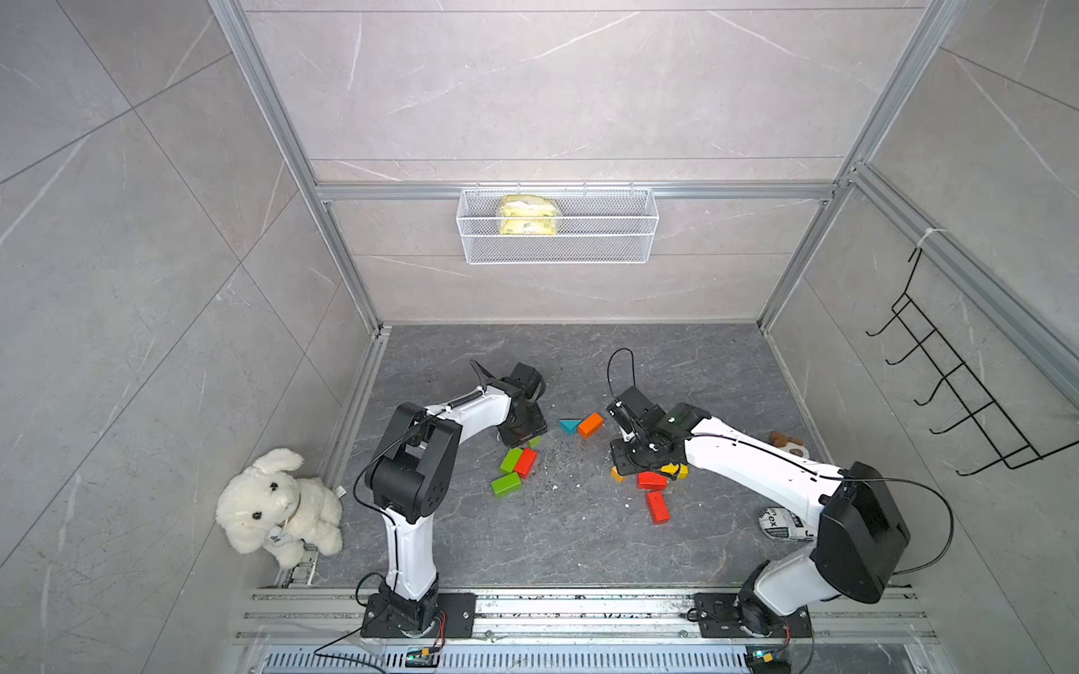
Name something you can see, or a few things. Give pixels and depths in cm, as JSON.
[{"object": "orange block", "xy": [592, 424], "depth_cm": 98.1}, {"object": "aluminium mounting rail", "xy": [270, 615], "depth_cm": 76.4}, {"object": "white plush dog toy", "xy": [266, 506], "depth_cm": 71.0}, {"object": "yellow bag in basket", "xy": [521, 215], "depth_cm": 89.2}, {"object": "white wire mesh basket", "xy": [591, 230], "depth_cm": 90.1}, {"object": "red block vertical", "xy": [658, 510], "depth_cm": 86.8}]
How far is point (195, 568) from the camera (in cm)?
65.6
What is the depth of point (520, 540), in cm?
84.0
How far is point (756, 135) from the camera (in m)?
0.860
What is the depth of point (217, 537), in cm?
69.2
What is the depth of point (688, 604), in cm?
76.7
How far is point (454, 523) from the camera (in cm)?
86.0
